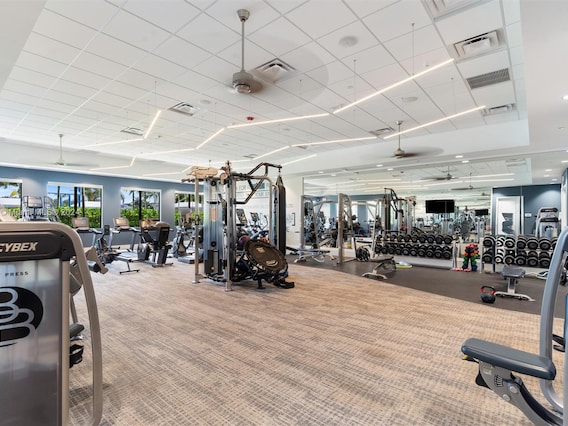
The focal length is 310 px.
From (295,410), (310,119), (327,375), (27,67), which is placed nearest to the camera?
(295,410)

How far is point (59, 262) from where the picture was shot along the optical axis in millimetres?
1595

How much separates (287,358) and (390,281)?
404cm

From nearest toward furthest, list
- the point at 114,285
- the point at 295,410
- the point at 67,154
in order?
the point at 295,410, the point at 114,285, the point at 67,154

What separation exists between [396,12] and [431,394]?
3.72 meters

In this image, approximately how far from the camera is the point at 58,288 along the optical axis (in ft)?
5.24

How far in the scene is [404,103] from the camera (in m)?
6.05

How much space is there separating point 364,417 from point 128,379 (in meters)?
1.78

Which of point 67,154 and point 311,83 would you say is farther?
point 67,154

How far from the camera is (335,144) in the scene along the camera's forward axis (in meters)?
9.43

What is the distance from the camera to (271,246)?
233 inches

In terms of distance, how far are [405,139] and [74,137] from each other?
9166 mm

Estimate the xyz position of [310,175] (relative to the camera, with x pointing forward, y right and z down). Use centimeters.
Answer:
(1181, 99, -142)

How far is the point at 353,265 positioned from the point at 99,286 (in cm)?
589

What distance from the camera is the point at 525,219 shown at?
972 centimetres

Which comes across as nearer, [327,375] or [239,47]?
[327,375]

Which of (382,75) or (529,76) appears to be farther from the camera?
(382,75)

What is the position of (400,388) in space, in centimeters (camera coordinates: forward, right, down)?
(234, 86, 130)

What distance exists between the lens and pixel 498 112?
21.5 feet

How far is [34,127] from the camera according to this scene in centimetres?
742

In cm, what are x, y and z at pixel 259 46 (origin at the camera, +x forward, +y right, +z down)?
(408, -33, -220)

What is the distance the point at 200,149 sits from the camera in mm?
10085

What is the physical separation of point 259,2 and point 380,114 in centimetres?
413
